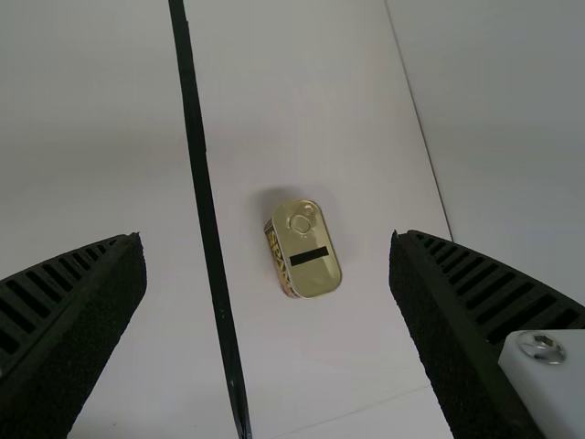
Q: is the spot at pixel [83, 162] nearer to camera compared to the spot at pixel [110, 292]
A: no
Q: Let me check the distance from the spot at pixel [524, 129] to the spot at pixel [332, 64]. Measure in m. A rough figure will do.
A: 0.25
Q: Find the depth of the spot at pixel [524, 129]. Measure in m. A rough figure will do.
A: 0.37
